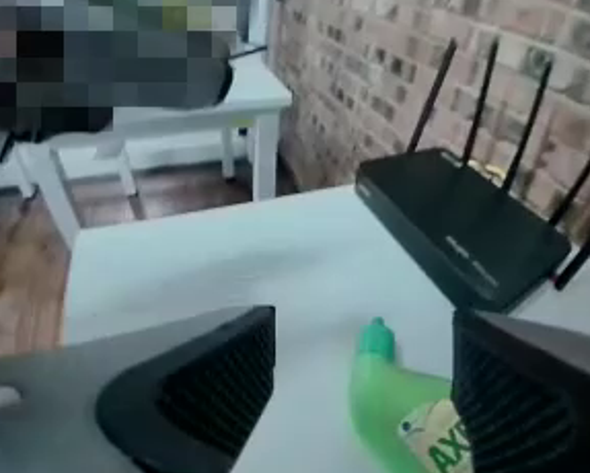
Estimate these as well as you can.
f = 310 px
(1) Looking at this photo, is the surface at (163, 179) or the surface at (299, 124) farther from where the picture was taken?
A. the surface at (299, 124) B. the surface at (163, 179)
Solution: B
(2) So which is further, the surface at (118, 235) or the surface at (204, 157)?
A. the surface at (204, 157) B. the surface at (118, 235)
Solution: A
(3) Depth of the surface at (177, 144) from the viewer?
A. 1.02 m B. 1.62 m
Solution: B
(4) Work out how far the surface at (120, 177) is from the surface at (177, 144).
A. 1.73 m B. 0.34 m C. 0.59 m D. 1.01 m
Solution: B
